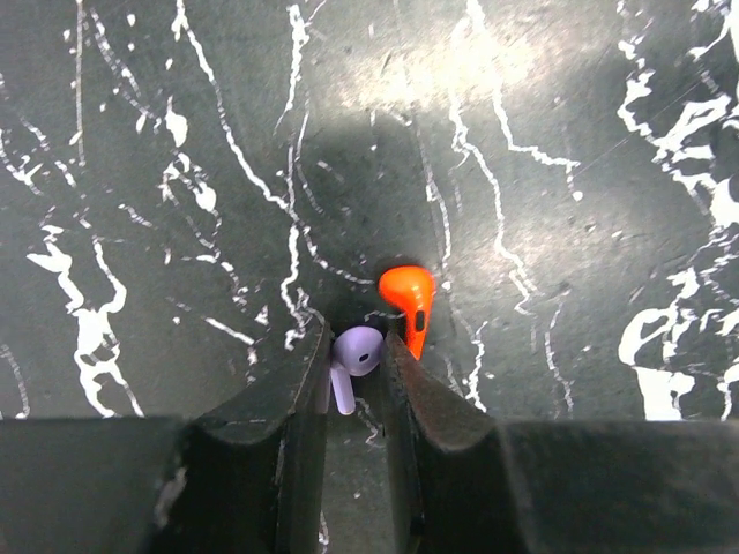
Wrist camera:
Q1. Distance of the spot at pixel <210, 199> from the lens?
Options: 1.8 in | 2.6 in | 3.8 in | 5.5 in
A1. 5.5 in

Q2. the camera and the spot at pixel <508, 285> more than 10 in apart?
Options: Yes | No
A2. No

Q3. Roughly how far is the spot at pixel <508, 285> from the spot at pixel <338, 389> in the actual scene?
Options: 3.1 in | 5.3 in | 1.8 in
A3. 3.1 in

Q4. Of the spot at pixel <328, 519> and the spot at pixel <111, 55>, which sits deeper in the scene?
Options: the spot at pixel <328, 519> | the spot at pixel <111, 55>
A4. the spot at pixel <111, 55>

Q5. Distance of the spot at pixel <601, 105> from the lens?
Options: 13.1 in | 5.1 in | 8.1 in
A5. 5.1 in

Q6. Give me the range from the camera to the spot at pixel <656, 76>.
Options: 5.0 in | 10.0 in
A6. 5.0 in

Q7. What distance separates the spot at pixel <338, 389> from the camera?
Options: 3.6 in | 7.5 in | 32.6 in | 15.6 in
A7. 3.6 in

